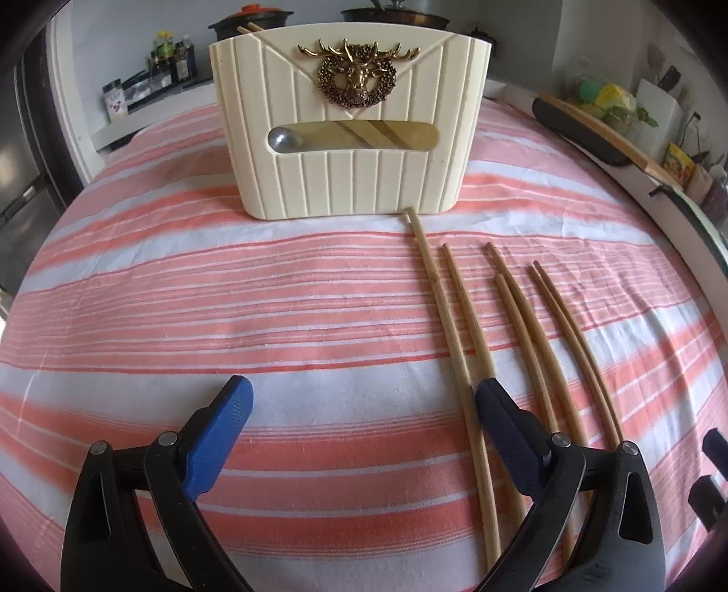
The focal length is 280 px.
measured depth of the spot at pixel (518,95):
43.7cm.
the spot at pixel (319,494)-to-spot at pixel (171,191) depth gap:
11.8cm.
spatial distance the spot at pixel (158,192) to the spot at pixel (319,494):
28.2cm.
